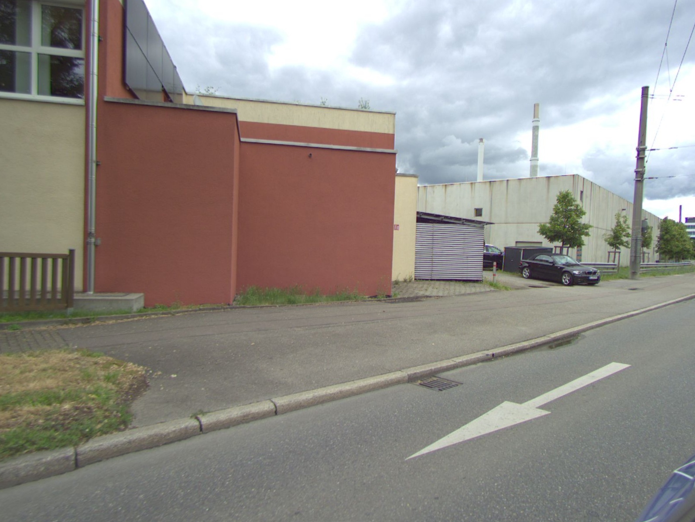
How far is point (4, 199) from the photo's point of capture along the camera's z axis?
26.5ft

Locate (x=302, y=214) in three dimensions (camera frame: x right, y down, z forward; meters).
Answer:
(-1.23, -1.21, 11.71)

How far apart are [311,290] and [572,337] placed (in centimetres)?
629

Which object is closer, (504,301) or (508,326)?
(508,326)

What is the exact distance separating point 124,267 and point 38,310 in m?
1.62

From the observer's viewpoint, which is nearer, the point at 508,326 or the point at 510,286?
the point at 508,326

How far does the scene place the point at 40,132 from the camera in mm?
8125

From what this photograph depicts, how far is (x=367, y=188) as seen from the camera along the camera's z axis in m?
12.0

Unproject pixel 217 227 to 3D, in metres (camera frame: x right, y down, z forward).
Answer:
(-2.69, -0.65, 8.85)

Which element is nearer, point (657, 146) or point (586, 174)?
point (657, 146)

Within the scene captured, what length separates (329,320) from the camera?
26.4ft

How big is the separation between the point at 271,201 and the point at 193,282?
3.53 metres

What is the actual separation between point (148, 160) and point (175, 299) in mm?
2720

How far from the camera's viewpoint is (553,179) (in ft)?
115

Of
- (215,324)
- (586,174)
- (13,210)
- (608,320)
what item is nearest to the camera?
(215,324)

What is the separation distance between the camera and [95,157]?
826cm

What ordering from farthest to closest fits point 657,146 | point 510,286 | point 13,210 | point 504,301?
point 657,146, point 510,286, point 504,301, point 13,210

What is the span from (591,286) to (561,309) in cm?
882

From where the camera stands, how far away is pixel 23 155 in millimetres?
8090

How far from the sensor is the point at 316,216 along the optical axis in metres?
11.8

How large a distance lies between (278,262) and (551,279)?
51.8 ft

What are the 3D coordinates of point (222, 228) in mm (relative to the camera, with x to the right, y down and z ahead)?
(-2583, -653, 8881)

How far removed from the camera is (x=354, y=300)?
11.0m
